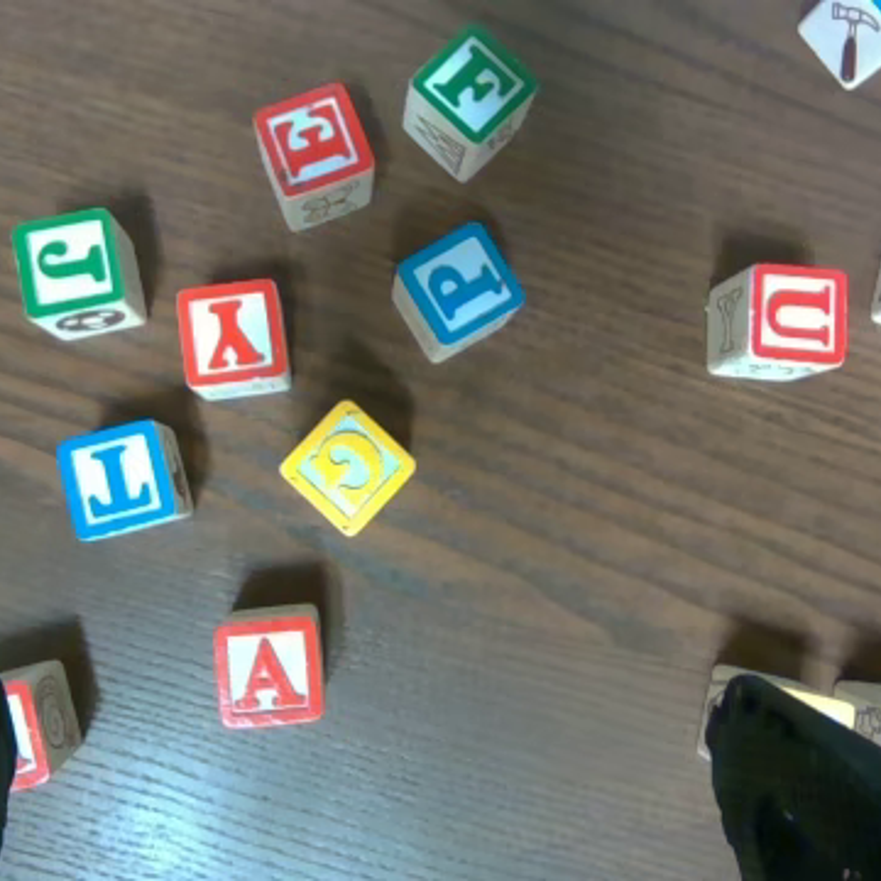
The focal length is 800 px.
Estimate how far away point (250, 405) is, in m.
0.266
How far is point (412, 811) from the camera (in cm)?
25.8
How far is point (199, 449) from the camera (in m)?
0.265
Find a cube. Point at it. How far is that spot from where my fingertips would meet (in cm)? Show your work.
Where the fingertips would meet: pixel (347, 723), depth ≈ 9.5 cm
Cube: pixel (456, 285), depth ≈ 24.0 cm
Forward = object depth − fingertip depth = 24.0 − 9.5 = 14.5 cm
Right of the fingertips ≈ 3.1 cm
Down from the fingertips ≈ -8.1 cm
Straight-line distance = √(forward² + right² + down²) = √(14.5² + 3.1² + (-8.1)²) = 16.9 cm
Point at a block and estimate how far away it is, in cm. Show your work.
Location: (346, 468)
Edges: (313, 505), (383, 430)
Apparent size = √((383 − 313)² + (505 − 430)²) = 103 px
Actual size ≈ 3.0 cm
Depth = focal length × actual size ÷ apparent size = 800 × 3.0 ÷ 103 = 23.3 cm
